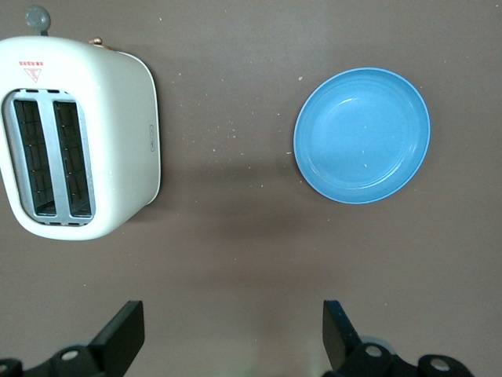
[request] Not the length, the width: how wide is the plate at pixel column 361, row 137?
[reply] Best guess: 19.9 centimeters.
